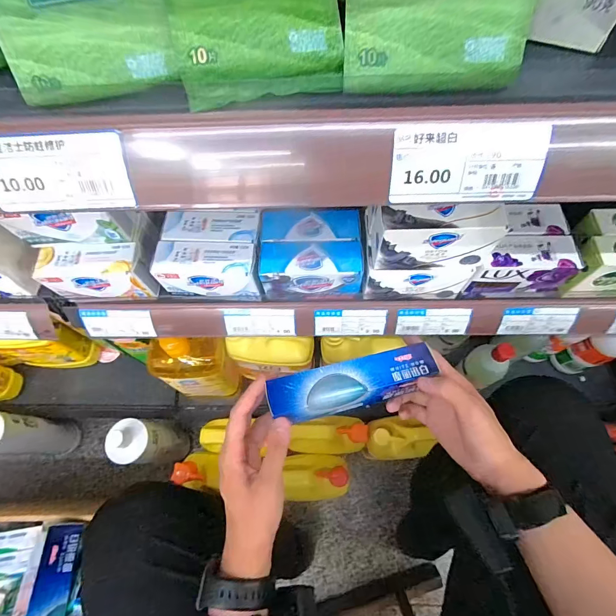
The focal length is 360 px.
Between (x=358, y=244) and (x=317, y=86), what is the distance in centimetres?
17.9

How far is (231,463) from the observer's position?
0.344 m

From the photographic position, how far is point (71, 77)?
0.583ft

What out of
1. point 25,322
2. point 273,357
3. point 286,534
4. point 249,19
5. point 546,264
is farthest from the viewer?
point 286,534

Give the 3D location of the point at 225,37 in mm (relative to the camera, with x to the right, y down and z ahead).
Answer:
(-38, -126, 167)

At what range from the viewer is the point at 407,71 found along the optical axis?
0.557 ft

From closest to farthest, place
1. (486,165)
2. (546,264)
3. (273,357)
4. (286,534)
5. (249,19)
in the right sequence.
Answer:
(249,19)
(486,165)
(546,264)
(273,357)
(286,534)

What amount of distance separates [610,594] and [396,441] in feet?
1.199

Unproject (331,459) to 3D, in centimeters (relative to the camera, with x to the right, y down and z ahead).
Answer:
(4.3, 27.6, 65.6)

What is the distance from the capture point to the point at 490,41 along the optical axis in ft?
0.520

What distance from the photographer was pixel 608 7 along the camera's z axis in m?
0.174

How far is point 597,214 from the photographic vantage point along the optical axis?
1.149 ft

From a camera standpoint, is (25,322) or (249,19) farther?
(25,322)

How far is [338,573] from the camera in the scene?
29.32 inches

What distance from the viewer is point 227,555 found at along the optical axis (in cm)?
33.4

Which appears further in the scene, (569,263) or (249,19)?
(569,263)

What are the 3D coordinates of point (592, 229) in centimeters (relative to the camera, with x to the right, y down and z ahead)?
(27.7, -7.7, 35.0)

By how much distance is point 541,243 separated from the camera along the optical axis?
1.099 feet

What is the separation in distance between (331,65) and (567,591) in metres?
0.437

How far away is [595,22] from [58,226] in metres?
0.413

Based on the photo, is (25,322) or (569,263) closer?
(569,263)

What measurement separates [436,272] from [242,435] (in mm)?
245

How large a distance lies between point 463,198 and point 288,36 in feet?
0.393
